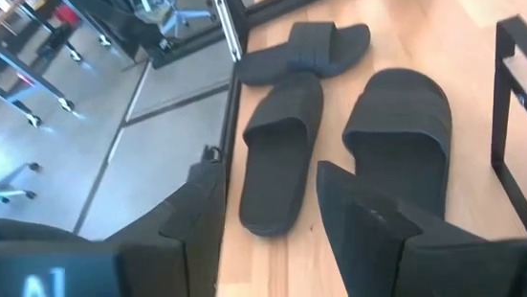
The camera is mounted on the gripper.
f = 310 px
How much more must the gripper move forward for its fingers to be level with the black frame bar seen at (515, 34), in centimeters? 10.0
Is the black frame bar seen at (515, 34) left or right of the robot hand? right
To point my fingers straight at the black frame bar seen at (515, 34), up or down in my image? up
